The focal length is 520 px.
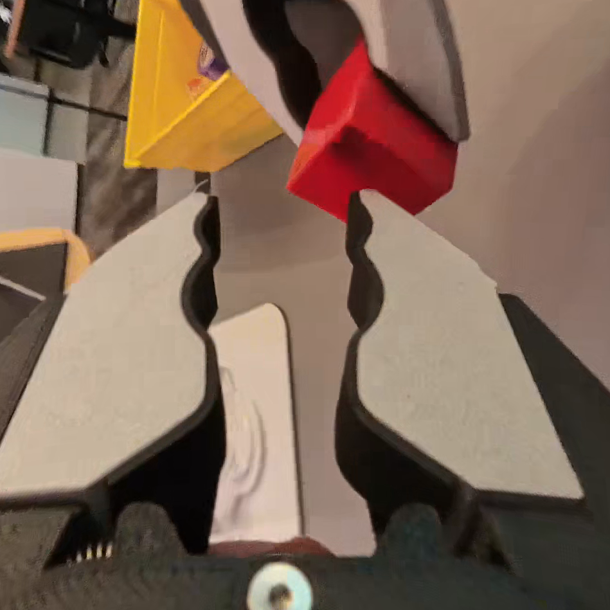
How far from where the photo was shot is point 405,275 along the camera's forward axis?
9.7 cm

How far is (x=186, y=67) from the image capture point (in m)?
0.561

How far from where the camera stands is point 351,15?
0.171 m

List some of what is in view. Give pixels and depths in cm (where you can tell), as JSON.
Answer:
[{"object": "yellow bin", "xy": [181, 103]}, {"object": "red block", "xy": [368, 157], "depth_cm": 12.0}]

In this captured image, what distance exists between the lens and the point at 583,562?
61 millimetres

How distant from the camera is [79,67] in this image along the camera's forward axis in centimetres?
269.0

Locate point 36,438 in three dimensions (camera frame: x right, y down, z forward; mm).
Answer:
(-36, 17, 69)

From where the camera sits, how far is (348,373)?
80 mm

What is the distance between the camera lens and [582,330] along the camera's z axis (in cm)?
24.0

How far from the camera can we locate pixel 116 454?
0.223 ft
